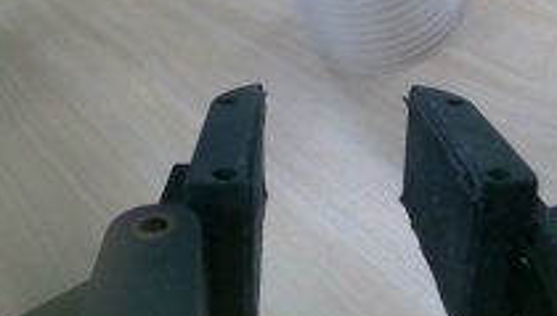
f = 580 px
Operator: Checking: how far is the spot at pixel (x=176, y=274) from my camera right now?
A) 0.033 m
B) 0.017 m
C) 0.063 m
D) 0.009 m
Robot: C
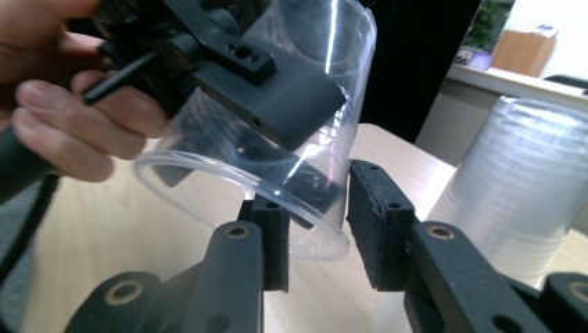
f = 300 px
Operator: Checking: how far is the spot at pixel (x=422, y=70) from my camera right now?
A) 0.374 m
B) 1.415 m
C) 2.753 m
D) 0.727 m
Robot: B
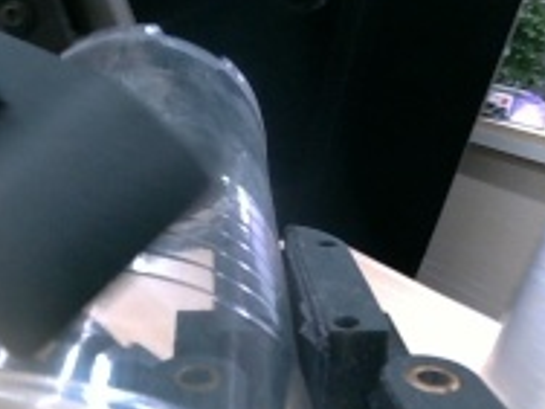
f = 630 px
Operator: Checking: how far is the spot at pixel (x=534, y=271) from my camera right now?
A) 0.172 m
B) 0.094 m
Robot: A
